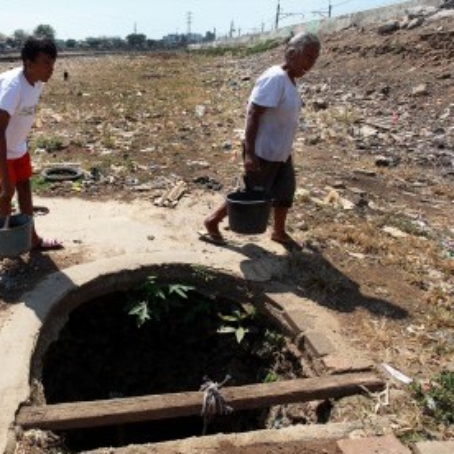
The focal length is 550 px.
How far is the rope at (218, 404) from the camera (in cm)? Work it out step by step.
Endpoints: (203, 376), (206, 433)
Real span ≈ 28.7 cm
Apparent span = √((206 - 203)² + (433 - 376)²) = 57 px
Depth = focal length × real span / apparent span = 550 × 28.7 / 57 = 276.9 cm
